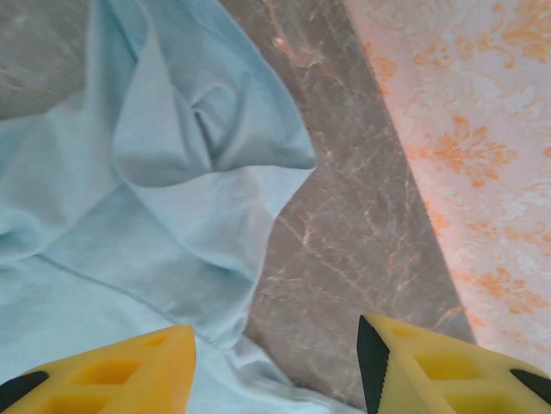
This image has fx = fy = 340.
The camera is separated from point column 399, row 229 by 26cm.
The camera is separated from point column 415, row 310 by 29cm.
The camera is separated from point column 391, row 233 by 26cm.
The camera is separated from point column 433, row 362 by 7cm.
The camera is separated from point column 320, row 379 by 24cm.
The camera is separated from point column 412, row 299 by 28cm.
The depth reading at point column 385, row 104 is 24cm.
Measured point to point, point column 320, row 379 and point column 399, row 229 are 13cm apart.
